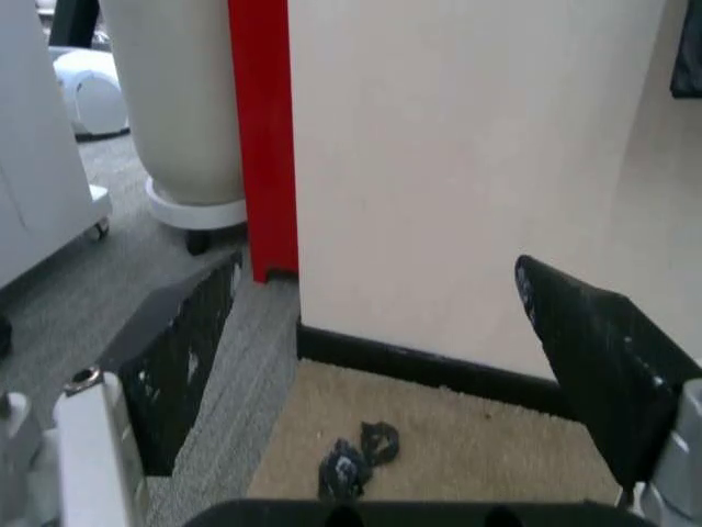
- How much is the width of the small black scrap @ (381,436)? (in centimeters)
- about 5.8 cm
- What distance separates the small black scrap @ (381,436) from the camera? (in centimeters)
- about 56.7 cm
